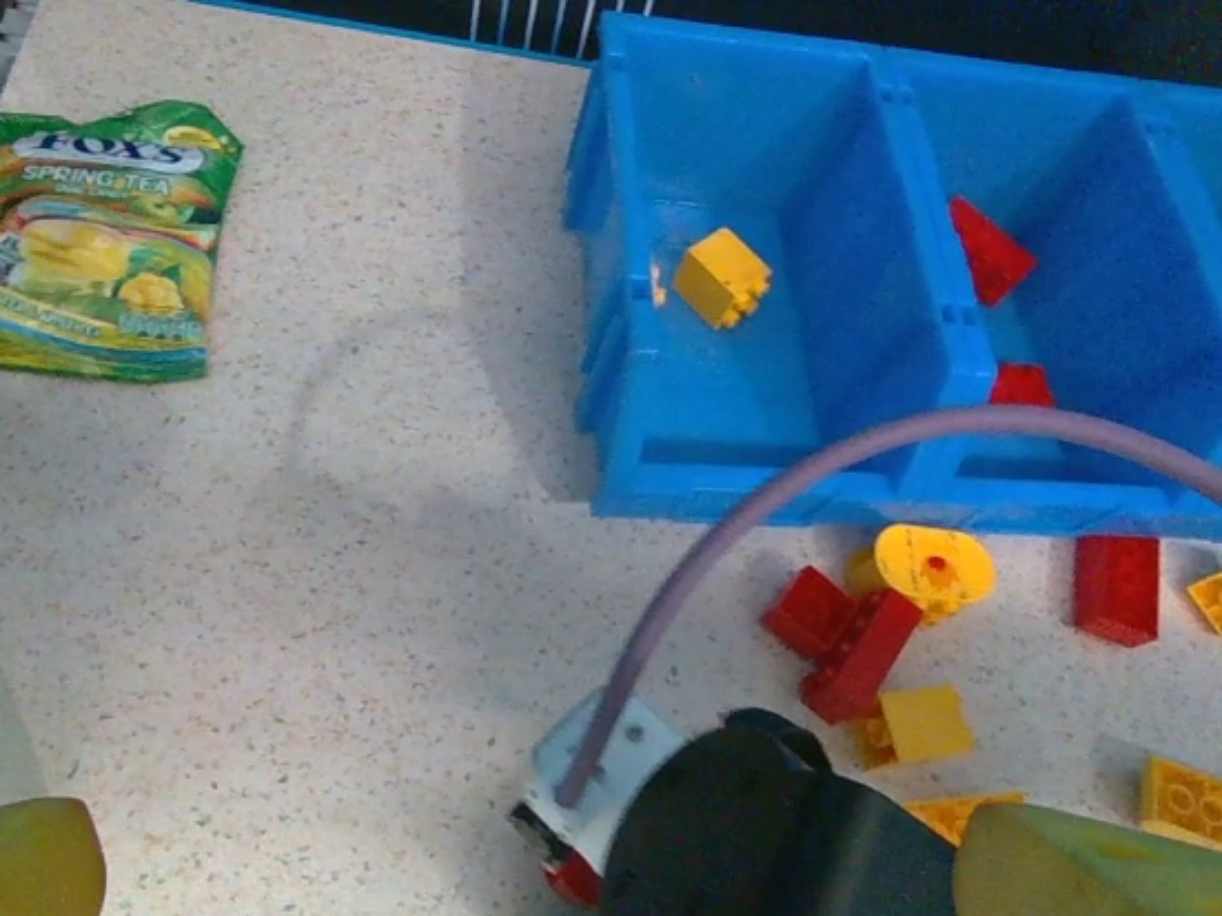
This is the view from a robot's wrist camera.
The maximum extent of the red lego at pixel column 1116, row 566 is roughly 2.2 inches.
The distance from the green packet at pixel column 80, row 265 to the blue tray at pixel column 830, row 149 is 15.7 inches.
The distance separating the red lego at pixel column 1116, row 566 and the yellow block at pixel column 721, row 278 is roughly 10.2 inches.
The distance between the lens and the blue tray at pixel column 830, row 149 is 18.6 inches.
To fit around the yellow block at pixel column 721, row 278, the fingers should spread 1.9 inches.
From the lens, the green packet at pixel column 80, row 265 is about 16.7 inches away.
